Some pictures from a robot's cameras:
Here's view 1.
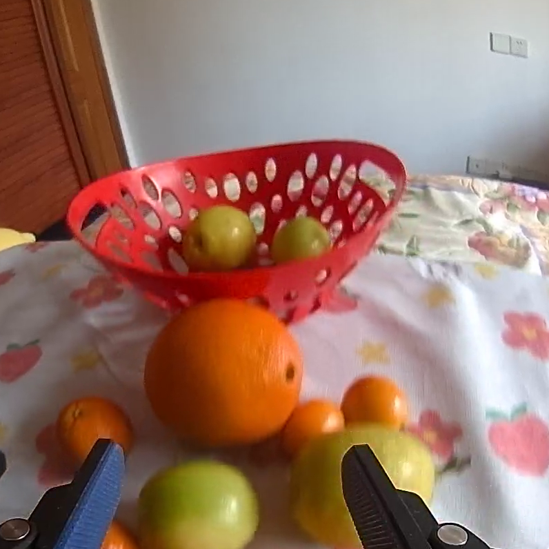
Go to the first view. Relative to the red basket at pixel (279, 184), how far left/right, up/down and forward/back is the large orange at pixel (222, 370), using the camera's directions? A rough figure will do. 5 cm left, then 16 cm down, then 20 cm back
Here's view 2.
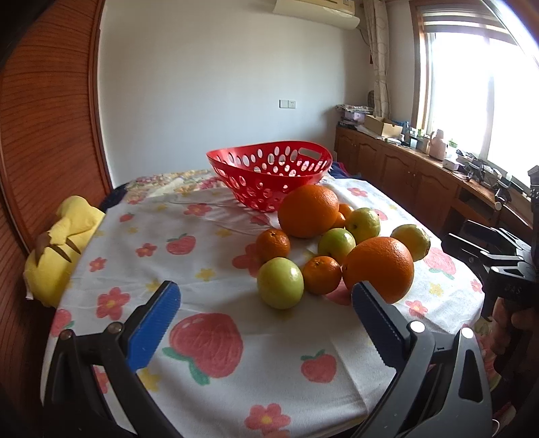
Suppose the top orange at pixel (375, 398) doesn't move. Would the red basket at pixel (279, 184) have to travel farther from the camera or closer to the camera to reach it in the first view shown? Closer
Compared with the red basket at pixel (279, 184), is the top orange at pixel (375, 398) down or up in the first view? Down
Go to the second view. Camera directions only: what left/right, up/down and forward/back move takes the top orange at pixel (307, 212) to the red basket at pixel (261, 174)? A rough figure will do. 7 cm left, then 6 cm up, then 1 cm forward
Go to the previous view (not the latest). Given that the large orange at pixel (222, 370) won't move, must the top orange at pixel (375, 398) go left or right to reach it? Left
